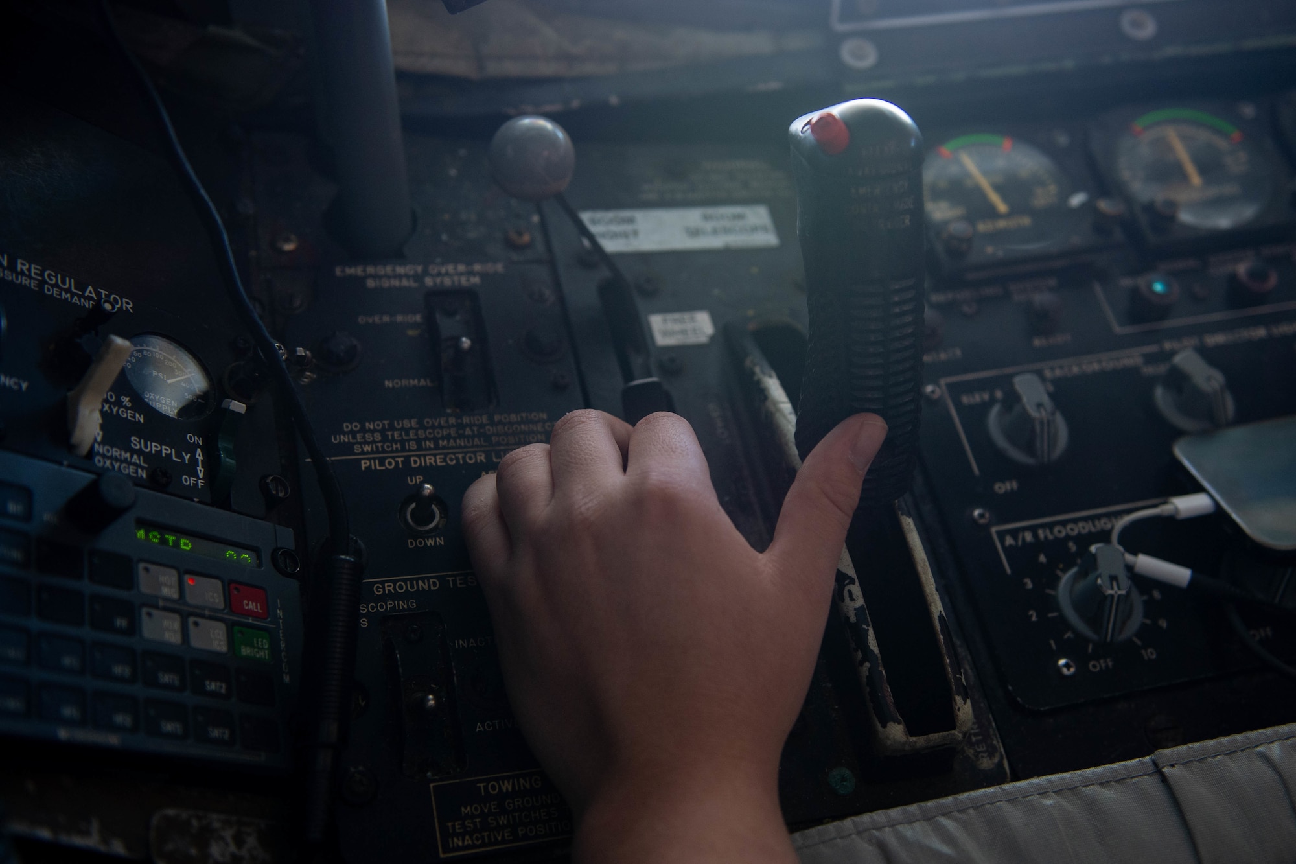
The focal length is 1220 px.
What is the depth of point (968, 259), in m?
0.388
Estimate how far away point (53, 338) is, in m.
0.258
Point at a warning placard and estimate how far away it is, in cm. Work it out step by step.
Pixel: (684, 230)
Opposite edges: (588, 227), (775, 230)
Size in pixels = √((775 - 588)² + (230 - 227)²) = 187 px
Physical size ≈ 5.9 cm
Depth = focal length · physical size / size in pixels = 1220 · 5.9 / 187 = 38.5 cm
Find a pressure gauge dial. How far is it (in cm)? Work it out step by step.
Pixel: (1193, 170)
Opposite edges: (1116, 147), (1271, 194)
Size in pixels = √((1271 - 1116)² + (194 - 147)²) = 162 px
Physical size ≈ 5.6 cm
Depth = focal length · physical size / size in pixels = 1220 · 5.6 / 162 = 42.2 cm
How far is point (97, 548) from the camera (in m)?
0.243
